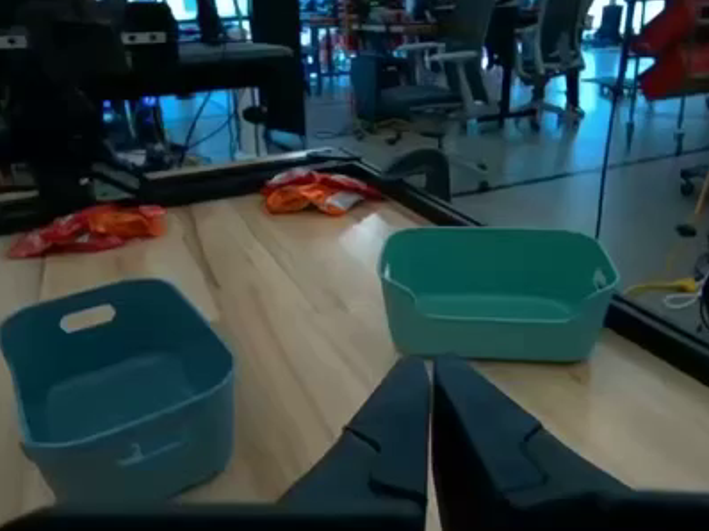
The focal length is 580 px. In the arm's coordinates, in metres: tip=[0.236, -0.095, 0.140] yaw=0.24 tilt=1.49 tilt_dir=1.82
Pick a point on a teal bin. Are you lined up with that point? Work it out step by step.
Teal bin: pixel (497, 293)
Spot straight below the gripper: below the picture
Gap right in the picture ≈ 0.091 m
Gap up in the picture ≈ 0.320 m
Picture right, in the arm's axes = (cos(yaw), sin(yaw)) = (cos(0.24), sin(0.24)) = (0.971, 0.238)
Picture up, in the arm's axes = (-sin(yaw), cos(yaw)) = (-0.238, 0.971)
Move = gap right × picture right + gap up × picture up = 0.091 × (0.971, 0.238) + 0.320 × (-0.238, 0.971) = (0.012, 0.332) m
Goal = tip + move = (0.236, -0.095) + (0.012, 0.332) = (0.248, 0.237) m
Distance to move = √(0.012² + 0.332²) = 0.332 m
Lined up (within 0.02 m)? 0.332 ≥ 0.02, so no
